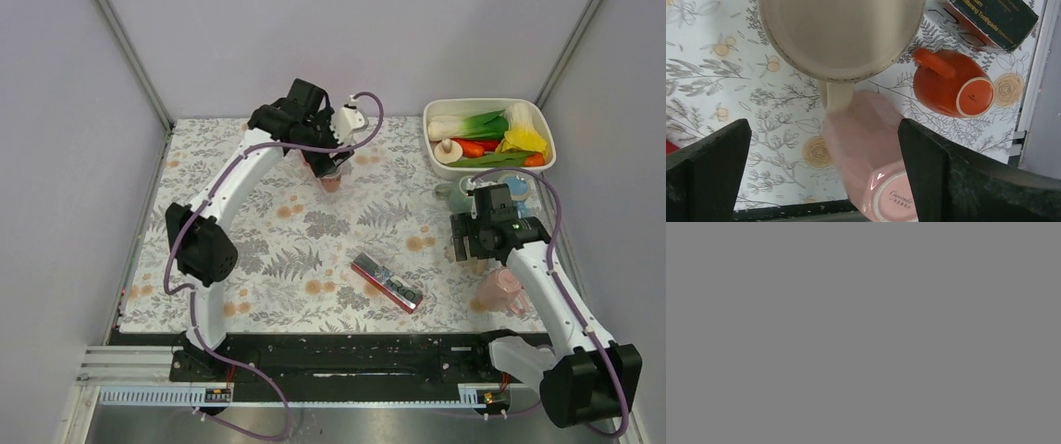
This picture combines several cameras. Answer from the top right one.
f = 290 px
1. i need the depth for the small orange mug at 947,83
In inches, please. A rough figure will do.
The depth is 10 in.
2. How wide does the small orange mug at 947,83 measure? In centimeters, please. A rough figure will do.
I'd estimate 7 cm.
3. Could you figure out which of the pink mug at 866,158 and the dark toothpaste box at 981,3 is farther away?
I think the dark toothpaste box.
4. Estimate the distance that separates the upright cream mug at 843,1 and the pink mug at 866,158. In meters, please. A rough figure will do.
approx 0.11 m
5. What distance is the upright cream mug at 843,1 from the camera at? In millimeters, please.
That's 121 mm.
